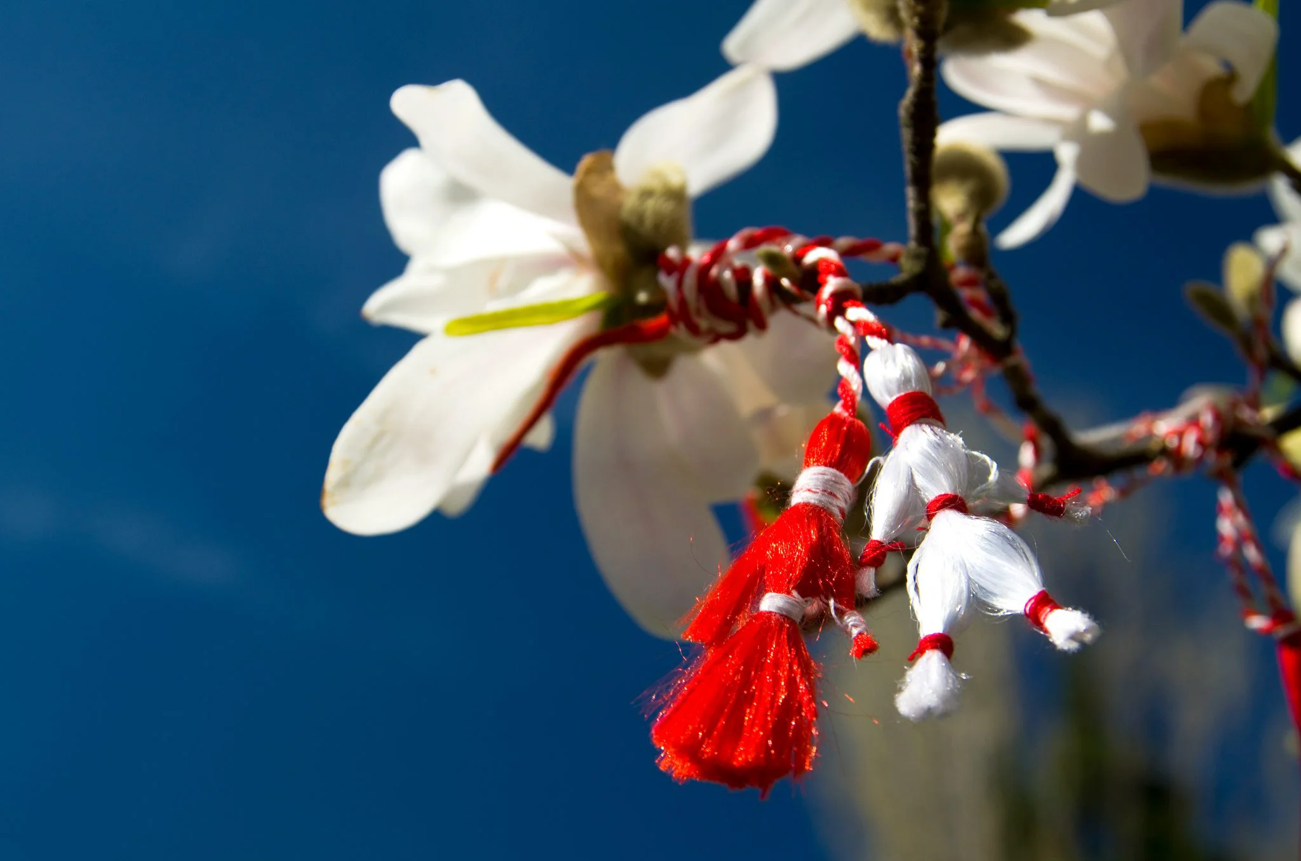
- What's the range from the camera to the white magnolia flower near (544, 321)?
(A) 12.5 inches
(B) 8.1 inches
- B
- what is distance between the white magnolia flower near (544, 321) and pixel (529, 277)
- 0.8 inches
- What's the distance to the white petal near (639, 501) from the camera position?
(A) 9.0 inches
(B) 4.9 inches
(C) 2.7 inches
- A
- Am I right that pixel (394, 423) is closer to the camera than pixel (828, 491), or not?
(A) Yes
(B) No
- B
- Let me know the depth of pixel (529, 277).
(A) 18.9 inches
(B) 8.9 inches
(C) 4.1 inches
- B
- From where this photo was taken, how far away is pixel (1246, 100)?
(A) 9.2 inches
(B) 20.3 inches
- A
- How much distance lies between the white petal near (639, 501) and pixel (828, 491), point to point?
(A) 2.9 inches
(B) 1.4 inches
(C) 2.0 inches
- A
